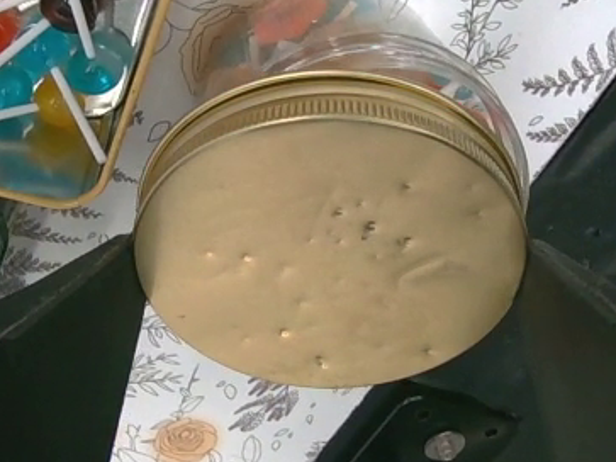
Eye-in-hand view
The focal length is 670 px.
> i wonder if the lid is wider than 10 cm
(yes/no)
No.
